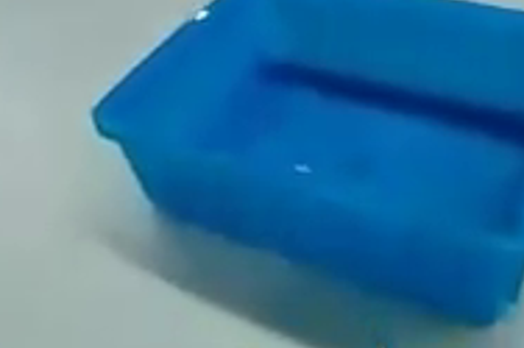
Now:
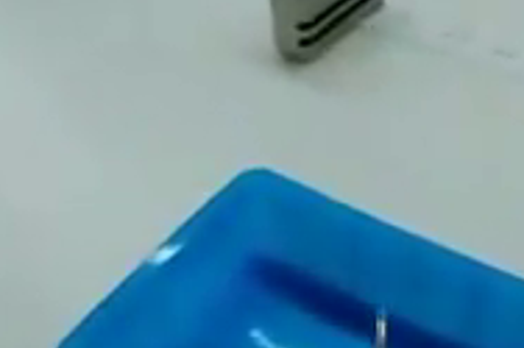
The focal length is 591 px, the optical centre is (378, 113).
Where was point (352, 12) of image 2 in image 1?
out of view
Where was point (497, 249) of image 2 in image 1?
hidden
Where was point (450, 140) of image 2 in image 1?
out of view
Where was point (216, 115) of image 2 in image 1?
out of view
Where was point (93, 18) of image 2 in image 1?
out of view
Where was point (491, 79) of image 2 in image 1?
out of view
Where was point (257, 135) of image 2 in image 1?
out of view
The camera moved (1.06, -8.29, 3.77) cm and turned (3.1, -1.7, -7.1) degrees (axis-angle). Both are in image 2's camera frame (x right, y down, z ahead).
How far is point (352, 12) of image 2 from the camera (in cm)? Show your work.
Match in image 1: out of view, so can't triangulate
Depth ≈ 43.2 cm
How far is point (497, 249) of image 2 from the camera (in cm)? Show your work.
Match in image 1: hidden, so can't triangulate
Depth ≈ 28.1 cm
